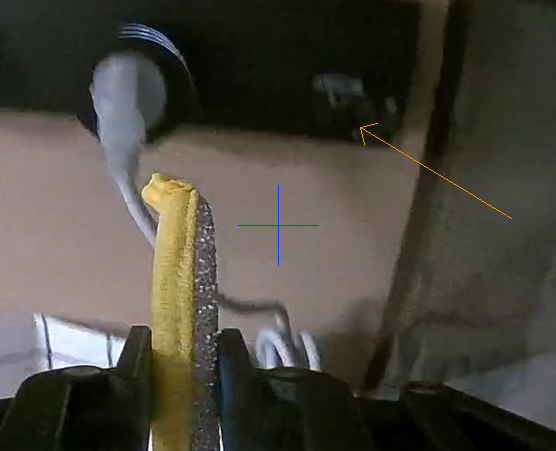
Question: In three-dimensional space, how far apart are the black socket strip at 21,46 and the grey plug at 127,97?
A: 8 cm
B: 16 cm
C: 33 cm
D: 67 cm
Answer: A: 8 cm

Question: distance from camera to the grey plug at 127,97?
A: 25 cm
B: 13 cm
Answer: A: 25 cm

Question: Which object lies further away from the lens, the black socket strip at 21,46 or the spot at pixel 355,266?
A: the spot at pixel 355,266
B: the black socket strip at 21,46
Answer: A: the spot at pixel 355,266

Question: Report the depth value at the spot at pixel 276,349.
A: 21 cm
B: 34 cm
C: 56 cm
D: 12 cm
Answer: B: 34 cm

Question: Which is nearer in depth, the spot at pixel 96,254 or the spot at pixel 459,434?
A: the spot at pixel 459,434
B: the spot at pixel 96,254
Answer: A: the spot at pixel 459,434

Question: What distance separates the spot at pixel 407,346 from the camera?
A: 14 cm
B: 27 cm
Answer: B: 27 cm

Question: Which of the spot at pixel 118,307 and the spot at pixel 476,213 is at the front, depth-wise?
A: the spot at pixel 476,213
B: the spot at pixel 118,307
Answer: A: the spot at pixel 476,213

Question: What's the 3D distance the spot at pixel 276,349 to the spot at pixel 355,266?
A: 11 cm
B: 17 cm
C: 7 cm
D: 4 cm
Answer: C: 7 cm

